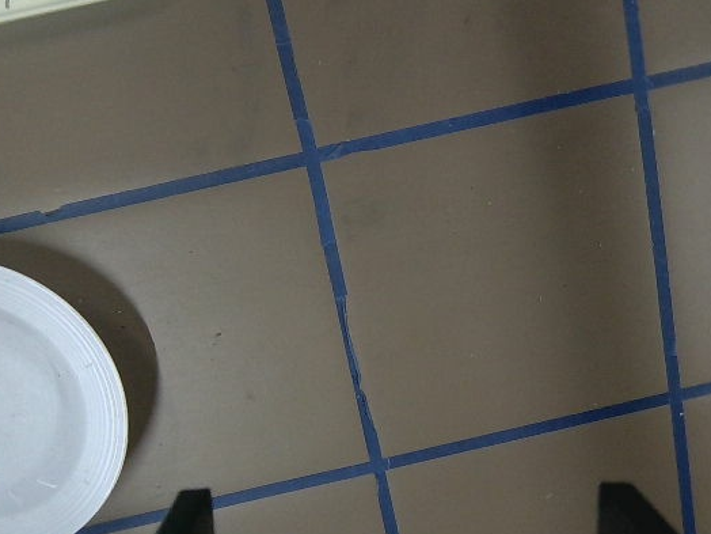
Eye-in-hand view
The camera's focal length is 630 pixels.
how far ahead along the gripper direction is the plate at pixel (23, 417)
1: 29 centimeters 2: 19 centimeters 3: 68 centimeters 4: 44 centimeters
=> 1
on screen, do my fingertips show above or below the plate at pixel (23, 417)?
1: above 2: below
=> 2
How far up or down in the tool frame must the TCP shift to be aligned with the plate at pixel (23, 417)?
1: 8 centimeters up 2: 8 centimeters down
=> 2
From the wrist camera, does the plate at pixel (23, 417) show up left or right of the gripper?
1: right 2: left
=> 2
